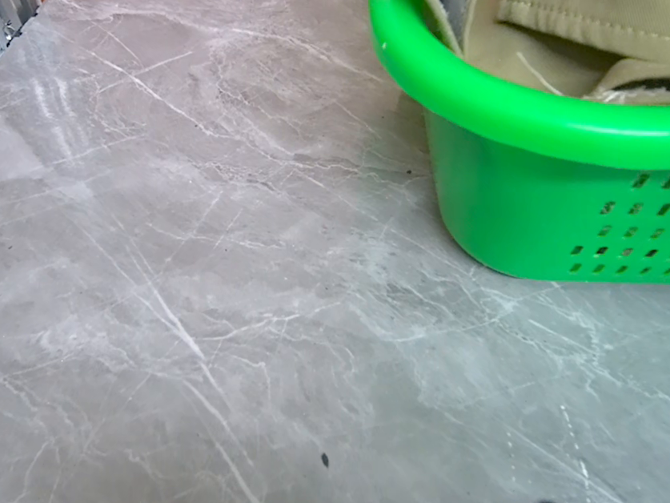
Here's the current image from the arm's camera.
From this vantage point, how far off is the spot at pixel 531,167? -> I'd estimate 16.2 centimetres.
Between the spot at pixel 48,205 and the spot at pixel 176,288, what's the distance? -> About 8.8 centimetres apart.
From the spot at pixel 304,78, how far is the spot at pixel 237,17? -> It comes to 8.9 centimetres.
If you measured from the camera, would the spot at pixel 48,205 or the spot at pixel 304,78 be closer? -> The spot at pixel 48,205, by the look of it.
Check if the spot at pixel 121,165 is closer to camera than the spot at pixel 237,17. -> yes
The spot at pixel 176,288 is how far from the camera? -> It's roughly 21.7 centimetres from the lens.
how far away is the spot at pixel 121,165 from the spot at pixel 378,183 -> I'd say 13.0 centimetres.
